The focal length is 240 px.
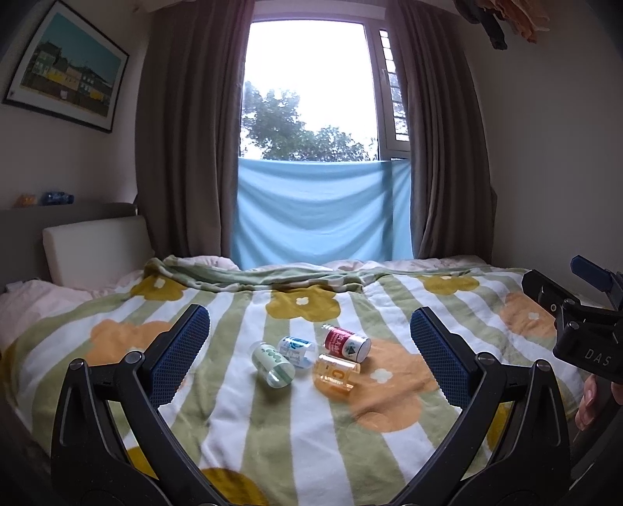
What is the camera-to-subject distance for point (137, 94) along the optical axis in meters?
0.81

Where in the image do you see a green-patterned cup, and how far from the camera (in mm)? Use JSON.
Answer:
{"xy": [273, 362], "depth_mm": 436}

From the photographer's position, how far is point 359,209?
1308mm

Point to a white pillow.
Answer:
(95, 249)

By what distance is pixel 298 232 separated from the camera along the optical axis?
4.179 feet

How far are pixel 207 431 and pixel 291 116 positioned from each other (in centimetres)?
143.5

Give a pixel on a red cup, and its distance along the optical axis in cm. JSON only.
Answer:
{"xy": [347, 343], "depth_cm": 50.5}

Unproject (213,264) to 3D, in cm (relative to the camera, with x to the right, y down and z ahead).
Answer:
(-39.3, 7.9, 94.0)

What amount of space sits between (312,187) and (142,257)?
927 mm

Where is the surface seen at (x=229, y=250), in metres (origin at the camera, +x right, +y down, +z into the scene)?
(-0.402, 0.030, 1.185)

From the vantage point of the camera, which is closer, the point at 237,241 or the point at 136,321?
the point at 136,321

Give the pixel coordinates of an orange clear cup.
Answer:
(336, 374)

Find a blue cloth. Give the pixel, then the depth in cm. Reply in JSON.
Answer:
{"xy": [321, 212], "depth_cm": 126.9}

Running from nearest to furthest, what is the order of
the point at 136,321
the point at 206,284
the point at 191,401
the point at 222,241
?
the point at 191,401 → the point at 136,321 → the point at 206,284 → the point at 222,241

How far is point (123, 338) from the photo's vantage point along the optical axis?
0.45 m

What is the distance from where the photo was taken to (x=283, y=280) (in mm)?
904

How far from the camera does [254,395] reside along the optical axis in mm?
408

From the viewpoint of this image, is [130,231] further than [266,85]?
No

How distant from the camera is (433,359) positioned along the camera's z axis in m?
0.09

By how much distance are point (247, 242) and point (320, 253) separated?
39.8 cm

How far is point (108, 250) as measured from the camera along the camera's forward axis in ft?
2.39

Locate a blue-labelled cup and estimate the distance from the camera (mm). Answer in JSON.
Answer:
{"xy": [297, 350], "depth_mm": 502}

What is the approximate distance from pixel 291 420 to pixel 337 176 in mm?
1158
